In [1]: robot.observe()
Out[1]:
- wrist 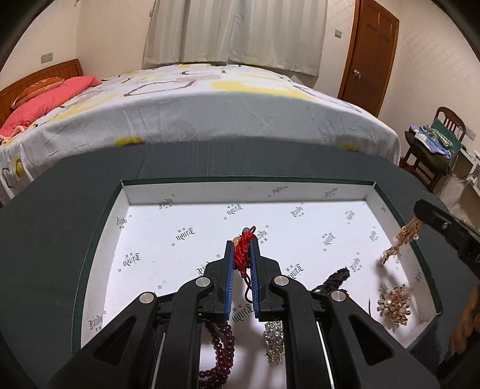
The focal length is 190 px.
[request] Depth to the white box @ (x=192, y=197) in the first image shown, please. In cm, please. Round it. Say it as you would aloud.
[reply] Nineteen centimetres.
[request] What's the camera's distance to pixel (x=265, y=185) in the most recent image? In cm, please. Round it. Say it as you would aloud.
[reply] Twenty centimetres.
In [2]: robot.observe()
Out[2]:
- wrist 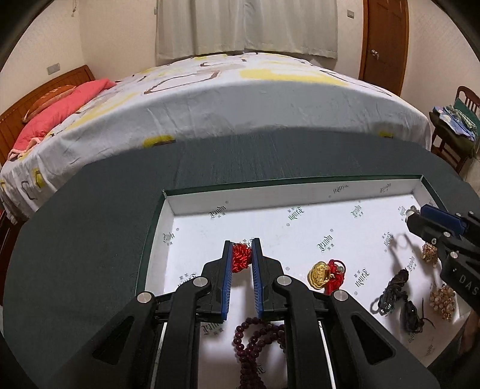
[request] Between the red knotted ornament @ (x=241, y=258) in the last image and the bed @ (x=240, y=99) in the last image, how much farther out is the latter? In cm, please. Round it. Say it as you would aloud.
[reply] Twenty centimetres.
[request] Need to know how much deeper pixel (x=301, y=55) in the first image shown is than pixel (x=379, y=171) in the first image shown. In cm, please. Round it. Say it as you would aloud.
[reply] Ninety-three centimetres.
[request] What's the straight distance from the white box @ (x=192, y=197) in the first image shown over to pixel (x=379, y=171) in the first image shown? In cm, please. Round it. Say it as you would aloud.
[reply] Forty-two centimetres.
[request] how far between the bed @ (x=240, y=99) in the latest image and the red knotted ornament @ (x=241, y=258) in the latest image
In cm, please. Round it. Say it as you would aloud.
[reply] Thirty-one centimetres.
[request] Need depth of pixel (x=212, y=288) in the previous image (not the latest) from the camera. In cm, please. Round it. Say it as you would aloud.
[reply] Eight centimetres.
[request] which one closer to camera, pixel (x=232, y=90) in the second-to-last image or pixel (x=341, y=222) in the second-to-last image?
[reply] Pixel (x=341, y=222) in the second-to-last image.
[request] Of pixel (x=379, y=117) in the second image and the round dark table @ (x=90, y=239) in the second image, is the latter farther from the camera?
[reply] No.
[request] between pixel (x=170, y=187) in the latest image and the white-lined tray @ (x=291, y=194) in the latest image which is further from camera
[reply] Pixel (x=170, y=187) in the latest image.
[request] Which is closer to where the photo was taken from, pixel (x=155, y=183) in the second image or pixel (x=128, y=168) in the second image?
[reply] Pixel (x=155, y=183) in the second image.
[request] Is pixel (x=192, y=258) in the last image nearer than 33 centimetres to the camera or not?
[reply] Yes.
